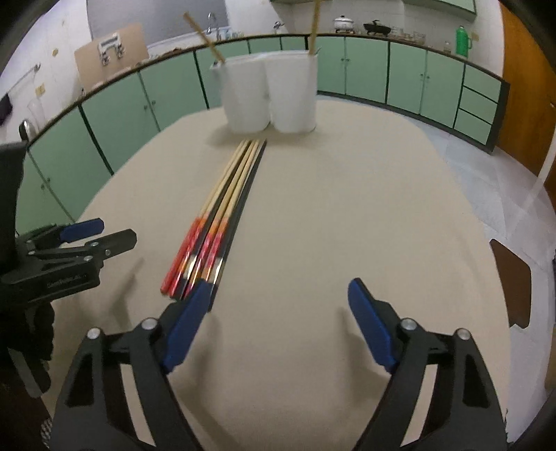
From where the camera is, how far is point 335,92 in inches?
77.09

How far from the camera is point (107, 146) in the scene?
0.96 metres

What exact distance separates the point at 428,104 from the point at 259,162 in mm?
2058

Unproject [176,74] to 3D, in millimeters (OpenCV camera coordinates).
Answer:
(-705, -1056, 1053)

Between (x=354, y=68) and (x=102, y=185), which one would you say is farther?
(x=354, y=68)

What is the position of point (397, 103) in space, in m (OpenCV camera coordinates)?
(1.150, -1.206, 1.577)

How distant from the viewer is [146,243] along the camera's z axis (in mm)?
187

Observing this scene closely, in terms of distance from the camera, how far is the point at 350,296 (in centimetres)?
10.9

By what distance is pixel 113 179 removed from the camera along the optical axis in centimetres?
29.9

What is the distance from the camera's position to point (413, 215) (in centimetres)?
17.2

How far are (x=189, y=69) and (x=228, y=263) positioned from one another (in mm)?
1601

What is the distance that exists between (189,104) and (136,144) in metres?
0.48

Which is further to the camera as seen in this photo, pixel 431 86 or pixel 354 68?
pixel 354 68

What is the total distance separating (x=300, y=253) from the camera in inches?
6.39

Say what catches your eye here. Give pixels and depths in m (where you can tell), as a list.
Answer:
- white two-compartment holder [271, 97]: 0.261 m
- dark brown seat [511, 278]

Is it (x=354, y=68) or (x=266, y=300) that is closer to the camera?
(x=266, y=300)

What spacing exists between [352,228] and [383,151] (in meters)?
0.15

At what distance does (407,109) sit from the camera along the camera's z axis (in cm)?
153.8
